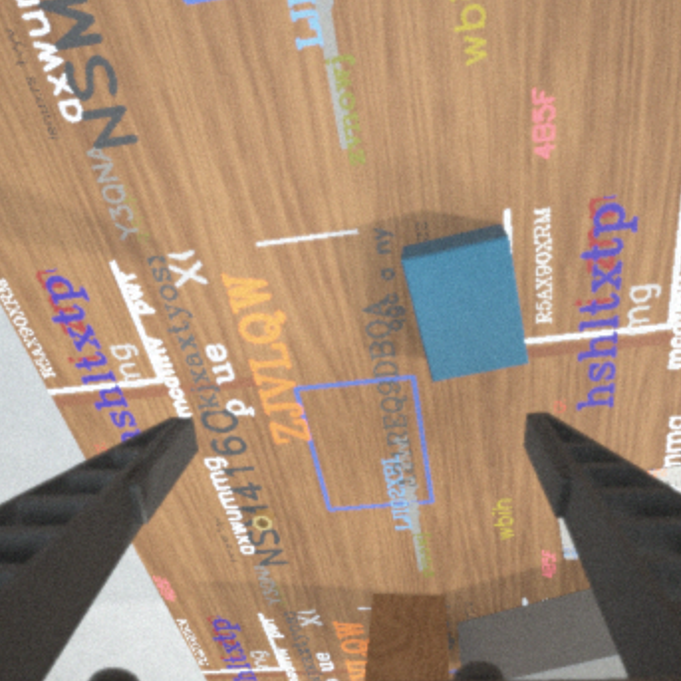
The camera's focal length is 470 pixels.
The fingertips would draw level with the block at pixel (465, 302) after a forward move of 62 mm.
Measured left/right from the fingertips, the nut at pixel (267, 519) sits 59 mm left.
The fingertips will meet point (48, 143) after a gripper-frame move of 117 mm left, 69 mm up and 83 mm forward.
